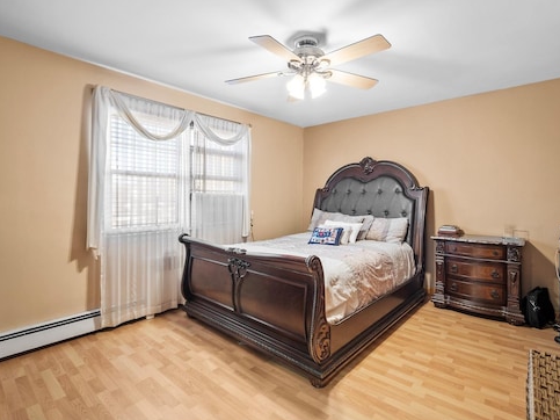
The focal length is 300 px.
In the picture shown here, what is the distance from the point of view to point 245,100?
3.80 metres

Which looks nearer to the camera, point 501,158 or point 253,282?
point 253,282

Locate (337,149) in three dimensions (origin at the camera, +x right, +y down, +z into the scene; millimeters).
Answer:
(922, -993, 4785)

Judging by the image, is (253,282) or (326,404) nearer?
(326,404)

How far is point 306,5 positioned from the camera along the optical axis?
6.21ft

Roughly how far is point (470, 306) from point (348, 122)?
2942 millimetres

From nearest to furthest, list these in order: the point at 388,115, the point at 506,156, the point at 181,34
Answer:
the point at 181,34, the point at 506,156, the point at 388,115

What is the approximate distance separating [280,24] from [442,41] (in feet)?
4.33

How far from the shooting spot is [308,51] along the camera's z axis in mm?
2171

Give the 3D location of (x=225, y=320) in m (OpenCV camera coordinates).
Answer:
(-0.50, 0.99, 2.73)

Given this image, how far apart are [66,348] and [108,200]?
1.31 meters

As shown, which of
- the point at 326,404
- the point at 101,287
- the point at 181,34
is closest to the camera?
the point at 326,404

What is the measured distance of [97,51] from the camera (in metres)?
2.54

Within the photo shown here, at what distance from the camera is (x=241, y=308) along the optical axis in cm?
259

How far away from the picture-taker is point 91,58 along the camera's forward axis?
267cm

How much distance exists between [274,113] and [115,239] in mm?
2713

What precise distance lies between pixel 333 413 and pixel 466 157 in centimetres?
327

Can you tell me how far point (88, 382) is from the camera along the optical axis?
2.10 metres

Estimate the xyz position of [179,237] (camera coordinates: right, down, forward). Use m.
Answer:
(-1.10, 0.29, 3.23)

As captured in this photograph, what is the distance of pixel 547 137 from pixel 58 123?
4.84 metres

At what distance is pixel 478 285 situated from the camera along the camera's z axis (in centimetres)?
328

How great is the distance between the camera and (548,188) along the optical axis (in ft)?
10.5

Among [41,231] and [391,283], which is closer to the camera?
[41,231]
